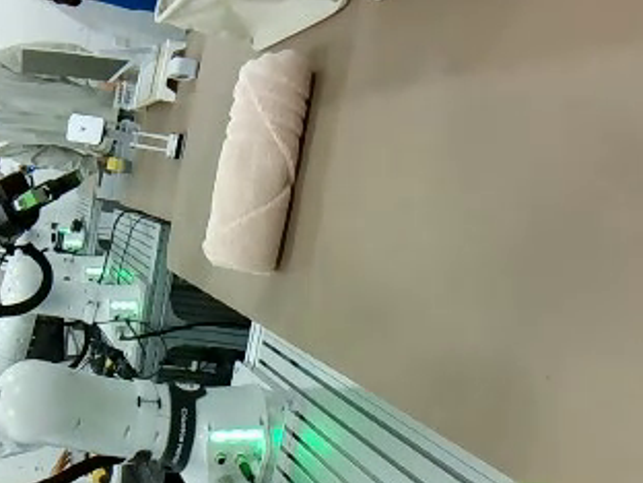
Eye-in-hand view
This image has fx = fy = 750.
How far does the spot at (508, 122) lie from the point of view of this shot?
439 millimeters
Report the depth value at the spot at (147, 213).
2249 millimeters
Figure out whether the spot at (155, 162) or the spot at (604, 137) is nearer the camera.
the spot at (604, 137)
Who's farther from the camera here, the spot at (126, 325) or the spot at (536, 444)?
the spot at (126, 325)
